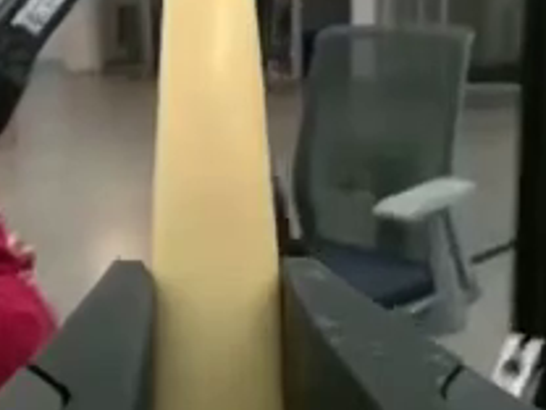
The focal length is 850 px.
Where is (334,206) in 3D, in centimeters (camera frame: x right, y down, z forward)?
(15.1, 0.1, 228.8)

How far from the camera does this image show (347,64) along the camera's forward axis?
7.599ft

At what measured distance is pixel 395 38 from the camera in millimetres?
2252

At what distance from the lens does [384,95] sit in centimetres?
225.8

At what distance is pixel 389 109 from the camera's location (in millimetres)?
2245

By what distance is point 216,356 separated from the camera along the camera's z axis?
0.10 m

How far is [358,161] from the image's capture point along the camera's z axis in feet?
7.47

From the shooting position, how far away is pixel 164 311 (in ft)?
0.34

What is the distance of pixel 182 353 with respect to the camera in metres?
0.10

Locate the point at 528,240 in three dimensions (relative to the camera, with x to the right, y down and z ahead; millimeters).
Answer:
(142, 19, 517)

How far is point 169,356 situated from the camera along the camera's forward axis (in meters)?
0.10

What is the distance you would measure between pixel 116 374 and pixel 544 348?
48.5cm

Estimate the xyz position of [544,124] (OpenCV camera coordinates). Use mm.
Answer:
(144, -44, 492)
